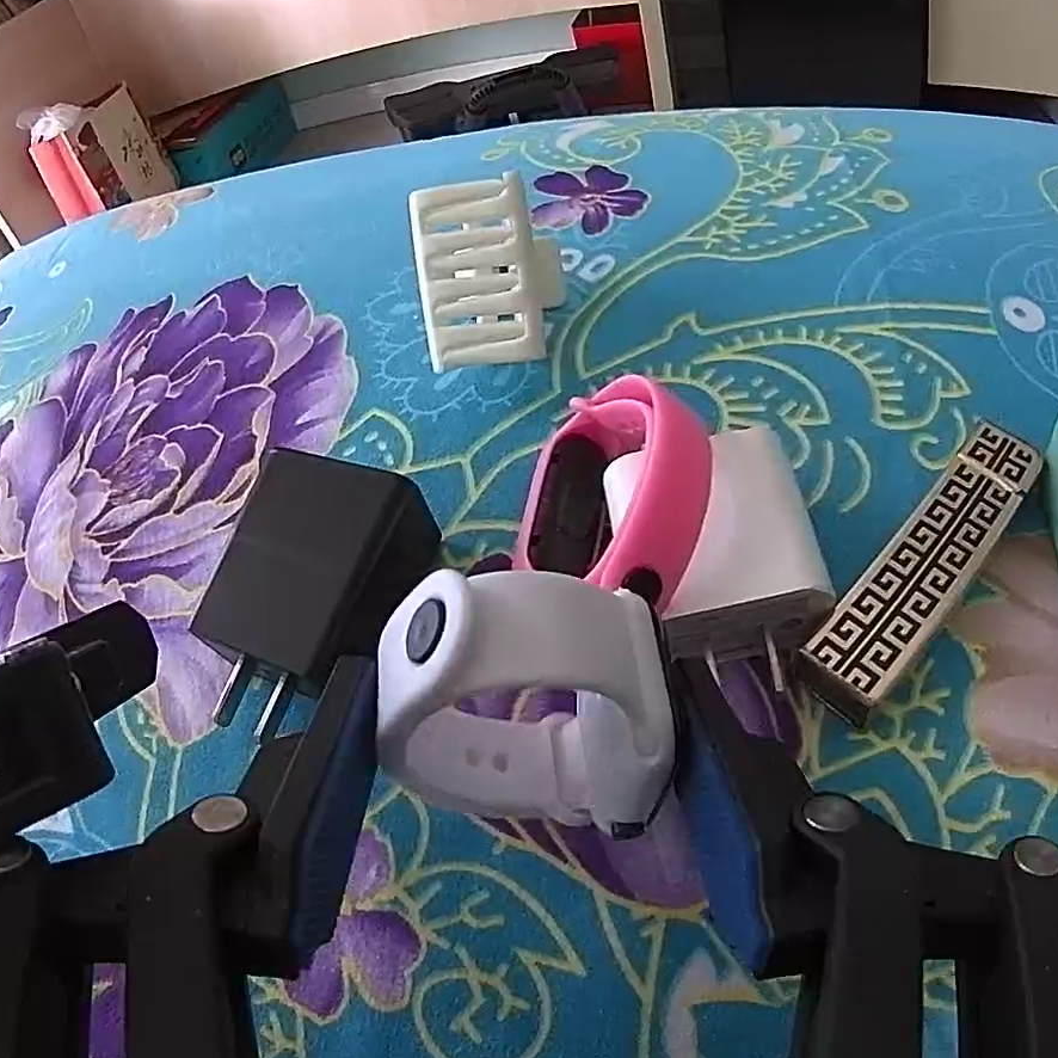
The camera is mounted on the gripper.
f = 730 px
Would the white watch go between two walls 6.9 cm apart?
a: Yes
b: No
a: Yes
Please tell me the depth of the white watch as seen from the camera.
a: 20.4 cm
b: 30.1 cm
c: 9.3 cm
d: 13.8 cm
c: 9.3 cm
